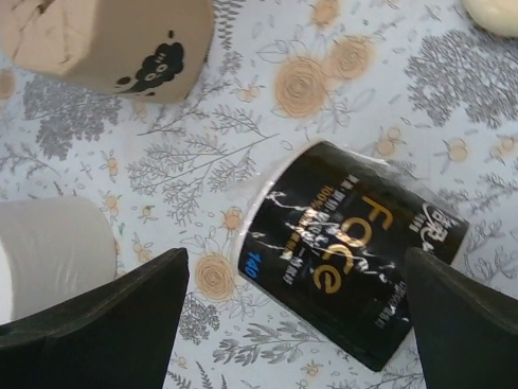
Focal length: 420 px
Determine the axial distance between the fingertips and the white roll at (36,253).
~9.6 centimetres
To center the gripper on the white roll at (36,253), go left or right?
left
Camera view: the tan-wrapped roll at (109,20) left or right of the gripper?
left
